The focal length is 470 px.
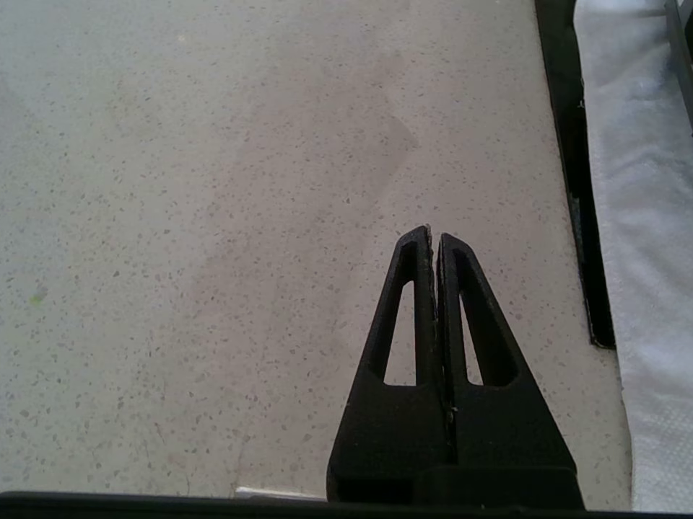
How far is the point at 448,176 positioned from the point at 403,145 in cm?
4.5

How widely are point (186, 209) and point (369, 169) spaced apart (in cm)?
13.5

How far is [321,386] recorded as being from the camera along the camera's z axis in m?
0.276

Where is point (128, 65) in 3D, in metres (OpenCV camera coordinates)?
(-0.187, -0.168, 0.422)

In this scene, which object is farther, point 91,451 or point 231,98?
point 231,98

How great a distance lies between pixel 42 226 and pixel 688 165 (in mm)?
477

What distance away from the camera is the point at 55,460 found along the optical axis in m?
0.262

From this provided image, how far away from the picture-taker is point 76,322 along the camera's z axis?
30.1cm

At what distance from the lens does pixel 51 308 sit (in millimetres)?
306

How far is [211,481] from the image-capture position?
0.830 ft

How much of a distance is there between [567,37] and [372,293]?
34.4 cm

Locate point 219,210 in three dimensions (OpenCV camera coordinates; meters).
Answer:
(-0.088, -0.035, 0.340)

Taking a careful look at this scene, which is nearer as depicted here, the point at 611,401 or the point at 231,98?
the point at 611,401

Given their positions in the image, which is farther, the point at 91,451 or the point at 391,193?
the point at 391,193

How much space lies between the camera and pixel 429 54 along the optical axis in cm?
42.9

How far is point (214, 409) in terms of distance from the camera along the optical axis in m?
0.272

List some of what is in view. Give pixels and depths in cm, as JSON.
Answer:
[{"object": "white cloth", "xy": [678, 288], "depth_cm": 30.3}]

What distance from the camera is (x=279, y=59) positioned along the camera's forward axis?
1.393 feet
